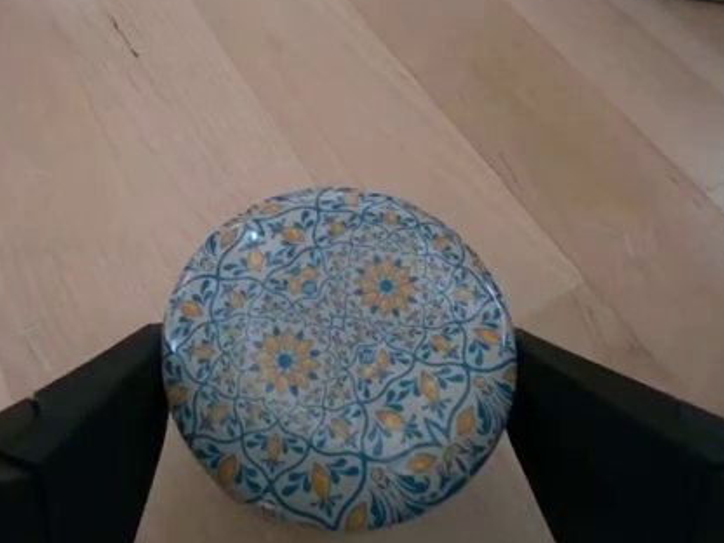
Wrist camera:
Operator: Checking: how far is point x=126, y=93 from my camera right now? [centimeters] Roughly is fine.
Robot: 17
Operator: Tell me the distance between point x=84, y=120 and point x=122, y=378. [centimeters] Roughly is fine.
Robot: 11
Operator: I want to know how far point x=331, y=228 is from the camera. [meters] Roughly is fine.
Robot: 0.11
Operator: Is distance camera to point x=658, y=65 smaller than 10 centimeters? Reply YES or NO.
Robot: NO
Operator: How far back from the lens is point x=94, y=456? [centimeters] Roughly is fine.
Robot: 7
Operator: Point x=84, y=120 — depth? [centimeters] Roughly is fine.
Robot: 16
